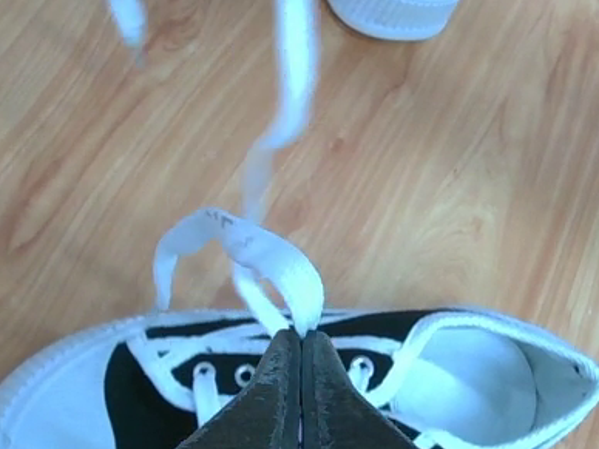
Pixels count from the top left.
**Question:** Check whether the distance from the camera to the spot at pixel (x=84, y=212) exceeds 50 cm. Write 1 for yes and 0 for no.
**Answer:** 0

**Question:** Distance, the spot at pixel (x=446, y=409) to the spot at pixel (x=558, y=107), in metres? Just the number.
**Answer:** 0.225

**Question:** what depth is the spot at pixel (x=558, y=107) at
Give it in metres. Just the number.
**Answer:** 0.421

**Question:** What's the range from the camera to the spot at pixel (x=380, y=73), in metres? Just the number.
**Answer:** 0.380

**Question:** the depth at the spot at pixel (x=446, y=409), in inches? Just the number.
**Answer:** 11.4

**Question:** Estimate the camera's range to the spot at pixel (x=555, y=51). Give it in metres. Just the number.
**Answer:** 0.434

